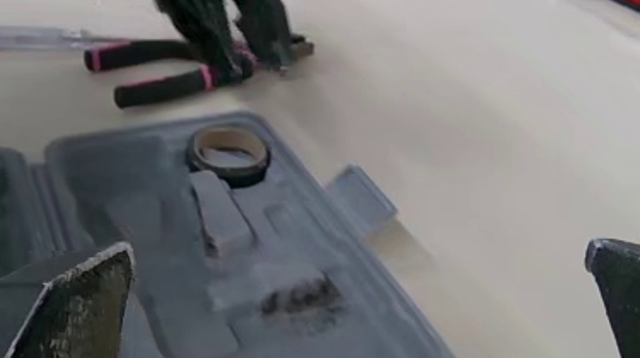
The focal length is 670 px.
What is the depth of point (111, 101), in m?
0.413
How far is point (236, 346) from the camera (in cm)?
26.0
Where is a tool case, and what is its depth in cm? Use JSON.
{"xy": [272, 338], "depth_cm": 26.7}
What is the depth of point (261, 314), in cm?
27.6
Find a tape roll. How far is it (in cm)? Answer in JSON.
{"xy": [212, 145], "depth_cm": 36.0}
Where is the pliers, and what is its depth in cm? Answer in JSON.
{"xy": [123, 53], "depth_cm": 43.9}
